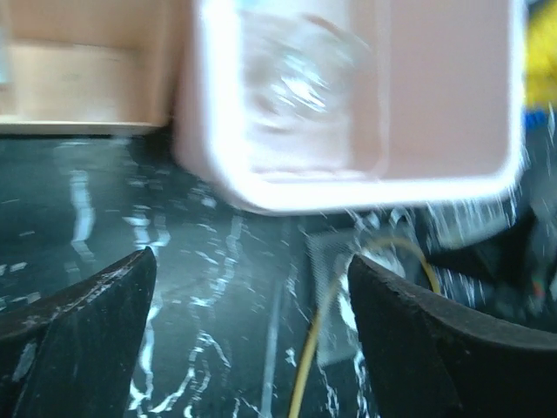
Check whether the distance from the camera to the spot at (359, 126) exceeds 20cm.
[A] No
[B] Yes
B
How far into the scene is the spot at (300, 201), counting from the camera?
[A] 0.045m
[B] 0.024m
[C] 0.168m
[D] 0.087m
C
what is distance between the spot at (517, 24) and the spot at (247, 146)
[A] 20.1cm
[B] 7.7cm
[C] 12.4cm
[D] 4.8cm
A
